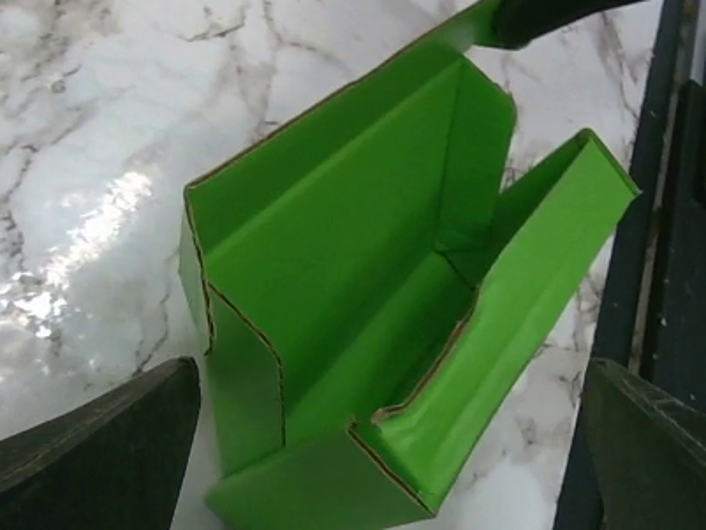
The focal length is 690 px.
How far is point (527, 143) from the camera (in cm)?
32.4
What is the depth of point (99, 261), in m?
0.193
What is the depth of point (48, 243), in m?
0.187
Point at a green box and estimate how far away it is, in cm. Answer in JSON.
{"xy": [375, 293], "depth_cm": 21.9}
